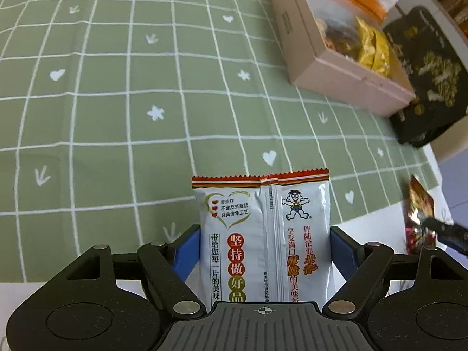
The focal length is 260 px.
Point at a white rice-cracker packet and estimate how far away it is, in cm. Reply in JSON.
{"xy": [263, 227], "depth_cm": 13.4}
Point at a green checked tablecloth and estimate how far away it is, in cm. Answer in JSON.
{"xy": [122, 93], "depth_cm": 20.0}
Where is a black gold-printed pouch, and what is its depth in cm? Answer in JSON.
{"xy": [435, 75], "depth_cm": 34.6}
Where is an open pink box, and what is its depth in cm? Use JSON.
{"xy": [319, 51], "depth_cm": 26.7}
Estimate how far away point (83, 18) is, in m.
0.20
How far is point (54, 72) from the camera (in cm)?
17.1
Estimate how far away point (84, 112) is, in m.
0.18
